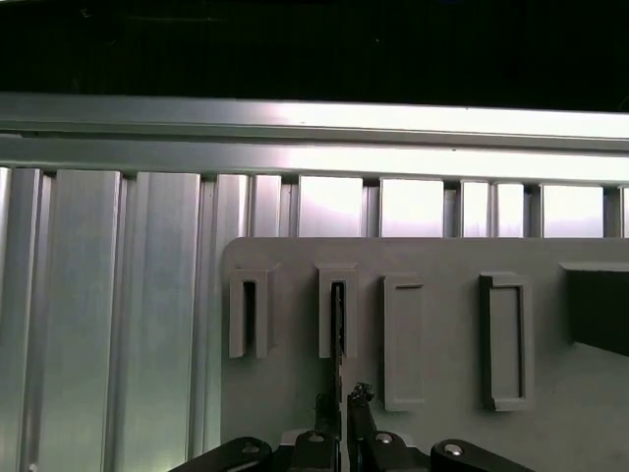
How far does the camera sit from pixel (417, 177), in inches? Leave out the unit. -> 7.5
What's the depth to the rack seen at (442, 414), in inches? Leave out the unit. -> 7.0
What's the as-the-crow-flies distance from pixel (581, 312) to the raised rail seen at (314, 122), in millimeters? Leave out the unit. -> 150
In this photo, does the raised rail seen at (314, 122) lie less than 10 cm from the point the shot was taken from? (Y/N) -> N
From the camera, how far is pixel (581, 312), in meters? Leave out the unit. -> 0.172
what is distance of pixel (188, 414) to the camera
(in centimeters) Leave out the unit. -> 18.3
